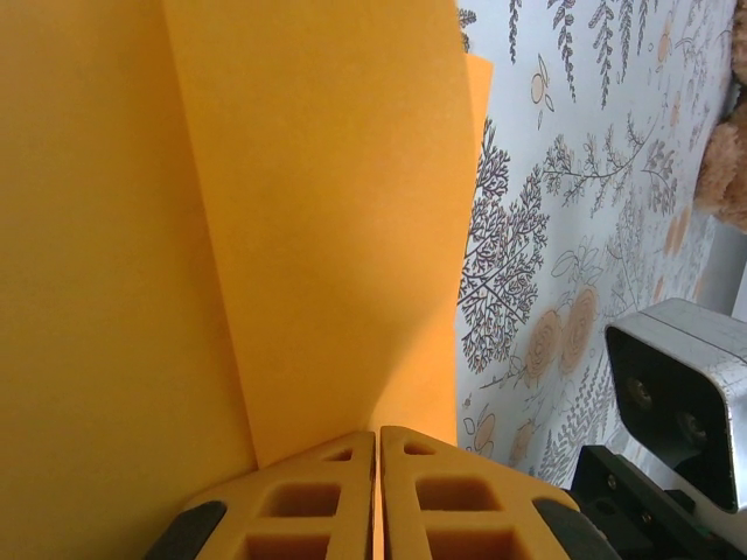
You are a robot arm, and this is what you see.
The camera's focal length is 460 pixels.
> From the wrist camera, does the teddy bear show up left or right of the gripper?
right
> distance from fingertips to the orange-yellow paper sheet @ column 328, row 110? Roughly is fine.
approximately 66 millimetres
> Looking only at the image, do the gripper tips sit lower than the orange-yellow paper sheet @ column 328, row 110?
yes
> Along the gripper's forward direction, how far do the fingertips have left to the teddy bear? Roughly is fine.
approximately 276 millimetres
